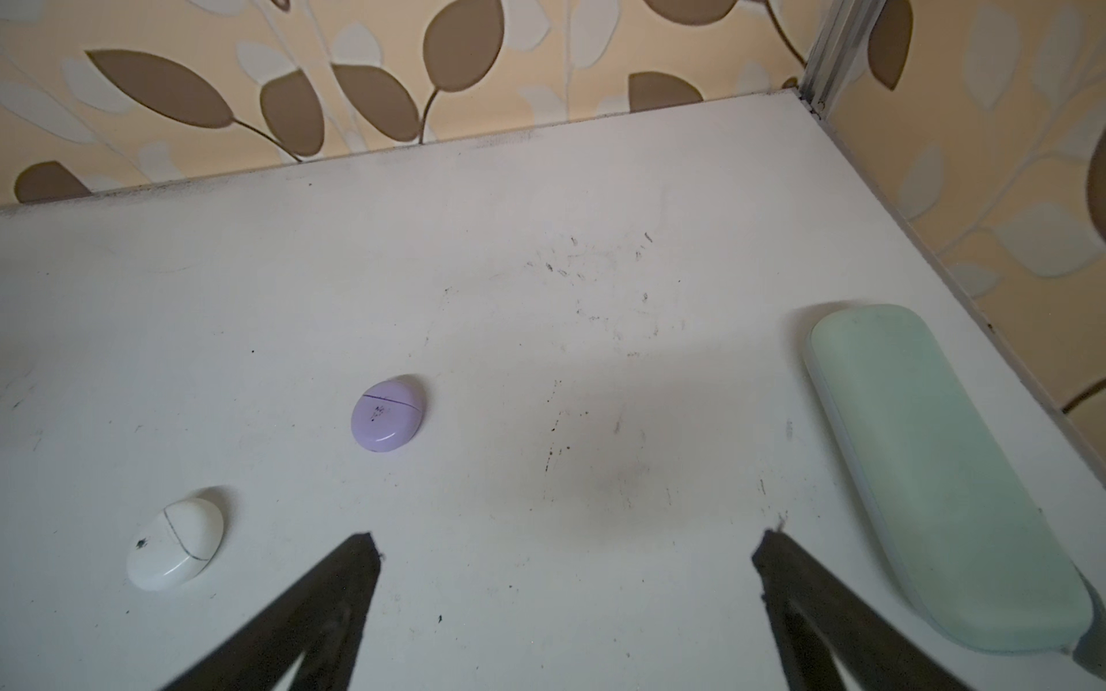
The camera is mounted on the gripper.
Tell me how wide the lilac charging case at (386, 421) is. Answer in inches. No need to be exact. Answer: Approximately 2 in.
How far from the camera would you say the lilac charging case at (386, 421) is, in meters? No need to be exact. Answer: It's roughly 0.27 m from the lens.
